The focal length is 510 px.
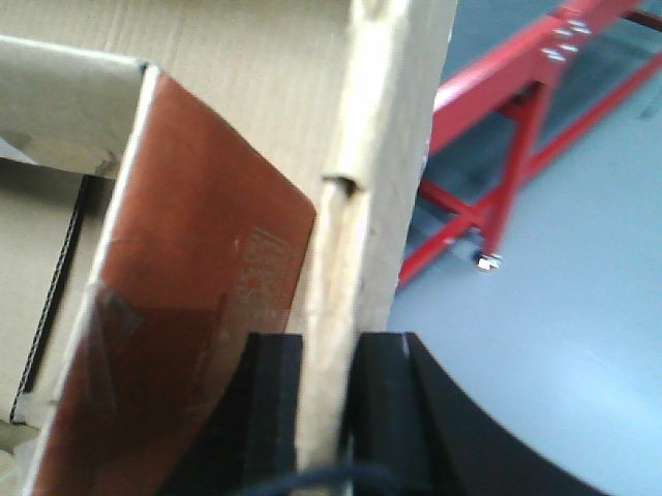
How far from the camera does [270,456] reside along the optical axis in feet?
0.24

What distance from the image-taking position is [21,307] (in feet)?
0.91

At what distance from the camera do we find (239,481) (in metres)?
0.07

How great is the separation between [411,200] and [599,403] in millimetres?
1111

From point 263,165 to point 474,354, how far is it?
1.11 metres

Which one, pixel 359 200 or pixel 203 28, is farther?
pixel 203 28

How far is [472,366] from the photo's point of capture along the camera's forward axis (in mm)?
1174

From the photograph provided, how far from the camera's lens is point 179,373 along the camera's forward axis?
0.496 ft

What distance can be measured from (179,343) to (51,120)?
9.1 cm

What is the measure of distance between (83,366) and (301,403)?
0.172ft

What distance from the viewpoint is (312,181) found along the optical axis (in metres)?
0.26

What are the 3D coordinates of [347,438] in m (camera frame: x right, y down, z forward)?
(0.003, 0.038, 0.095)

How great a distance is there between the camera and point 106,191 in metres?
0.29

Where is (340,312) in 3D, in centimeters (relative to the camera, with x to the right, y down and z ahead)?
(0.2, 1.6, 9.8)

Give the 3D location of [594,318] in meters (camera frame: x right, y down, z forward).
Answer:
(0.594, 0.199, 1.166)

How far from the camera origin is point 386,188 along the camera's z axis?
12.1 cm

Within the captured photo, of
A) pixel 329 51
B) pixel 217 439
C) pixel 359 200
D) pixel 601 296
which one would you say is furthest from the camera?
pixel 601 296

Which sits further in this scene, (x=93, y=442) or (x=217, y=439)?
(x=93, y=442)

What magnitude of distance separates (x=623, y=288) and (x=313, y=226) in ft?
3.82

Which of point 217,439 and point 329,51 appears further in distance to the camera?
point 329,51

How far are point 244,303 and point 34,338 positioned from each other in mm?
162

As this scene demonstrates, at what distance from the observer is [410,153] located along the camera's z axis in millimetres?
162

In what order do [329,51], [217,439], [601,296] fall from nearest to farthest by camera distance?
[217,439]
[329,51]
[601,296]
